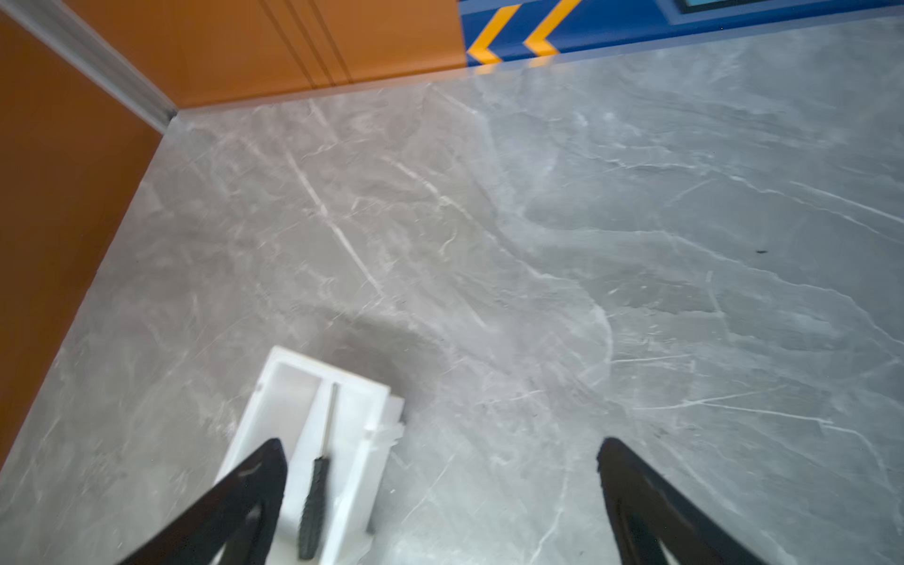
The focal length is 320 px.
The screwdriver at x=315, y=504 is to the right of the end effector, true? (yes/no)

No

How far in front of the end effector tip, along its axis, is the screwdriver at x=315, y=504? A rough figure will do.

Approx. 11 cm

